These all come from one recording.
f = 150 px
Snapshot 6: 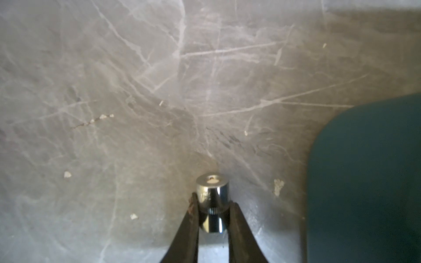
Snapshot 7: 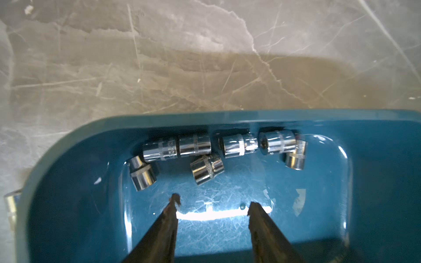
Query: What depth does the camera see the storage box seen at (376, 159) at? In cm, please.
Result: 12.8 centimetres.
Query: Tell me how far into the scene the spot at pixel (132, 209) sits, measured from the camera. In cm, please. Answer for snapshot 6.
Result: 9.7 centimetres.
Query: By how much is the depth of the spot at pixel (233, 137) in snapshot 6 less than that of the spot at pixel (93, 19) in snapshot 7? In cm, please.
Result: 2.1 centimetres.
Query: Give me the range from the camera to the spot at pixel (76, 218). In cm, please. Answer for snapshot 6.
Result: 9.6 centimetres.
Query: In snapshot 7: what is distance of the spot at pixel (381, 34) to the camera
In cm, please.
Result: 14.9 centimetres.
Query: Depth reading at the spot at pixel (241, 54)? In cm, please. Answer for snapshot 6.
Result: 9.8 centimetres.
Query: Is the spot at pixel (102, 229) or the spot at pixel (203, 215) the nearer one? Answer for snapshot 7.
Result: The spot at pixel (102, 229).
